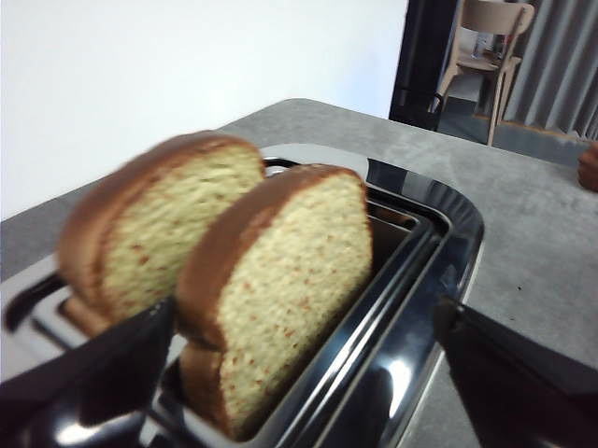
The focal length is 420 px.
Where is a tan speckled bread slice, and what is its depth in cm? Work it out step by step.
Position in the image: (277, 270)
Edge pixels: (185, 394), (350, 171)
Apparent size = √((350 − 185)² + (394 − 171)²) = 277 px
Real size ≈ 10.3 cm
Depth = focal length × real size / apparent size = 420 × 10.3 / 277 = 15.6 cm
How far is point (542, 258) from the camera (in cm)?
50.1
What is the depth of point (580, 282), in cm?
46.7
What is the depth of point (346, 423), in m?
0.127
